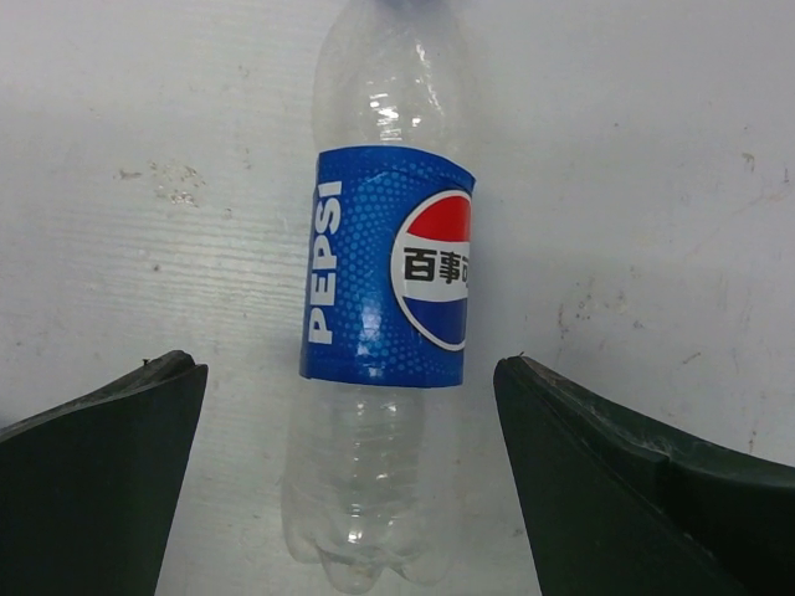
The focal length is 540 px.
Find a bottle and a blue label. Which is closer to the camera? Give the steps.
Bottle: at (370, 509), depth ≈ 22.4 cm
Blue label: at (385, 317), depth ≈ 16.9 cm
Comparison: 16.9 < 22.4
Answer: blue label
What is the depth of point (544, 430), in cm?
11.3
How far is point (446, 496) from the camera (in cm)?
22.1
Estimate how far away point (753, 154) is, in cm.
21.3
